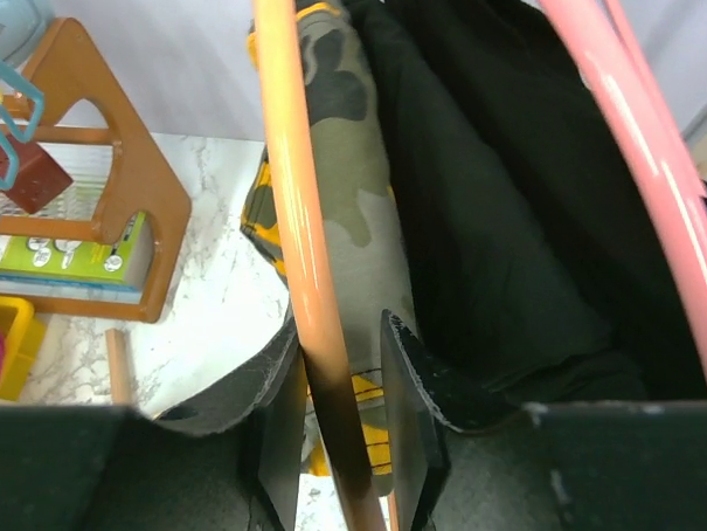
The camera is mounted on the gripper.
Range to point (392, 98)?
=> Maybe 219 millimeters.
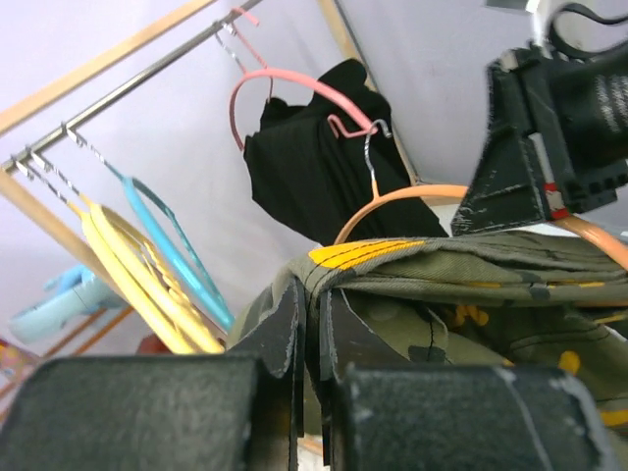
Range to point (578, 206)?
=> Maybe 207 millimeters.
